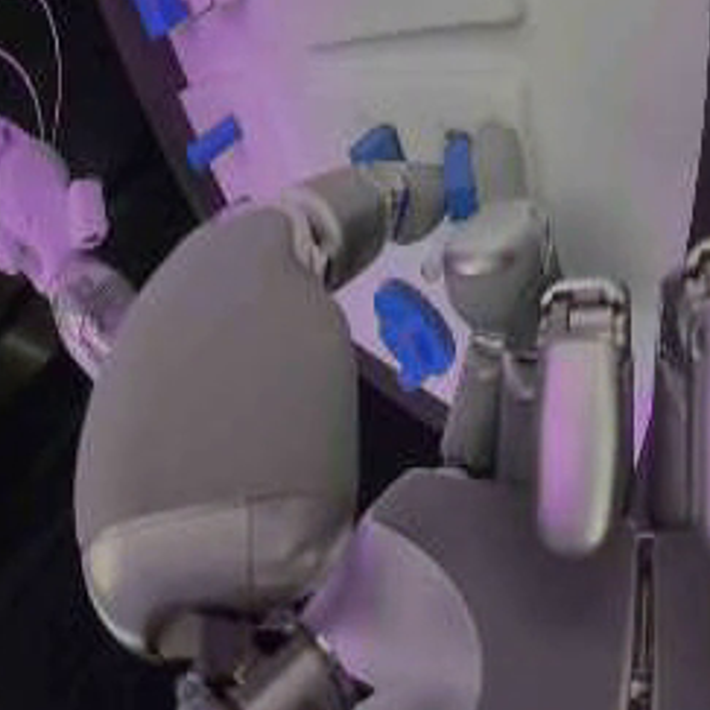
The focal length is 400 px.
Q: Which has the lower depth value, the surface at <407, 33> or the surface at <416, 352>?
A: The surface at <407, 33>
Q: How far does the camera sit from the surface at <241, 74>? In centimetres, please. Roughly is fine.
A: 23 cm
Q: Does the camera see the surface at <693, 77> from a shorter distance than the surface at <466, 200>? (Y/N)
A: Y
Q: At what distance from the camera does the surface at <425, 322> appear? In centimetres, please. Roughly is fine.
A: 22 cm
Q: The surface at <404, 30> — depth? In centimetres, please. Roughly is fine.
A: 11 cm
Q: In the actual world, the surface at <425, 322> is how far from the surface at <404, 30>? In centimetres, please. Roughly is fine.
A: 13 cm
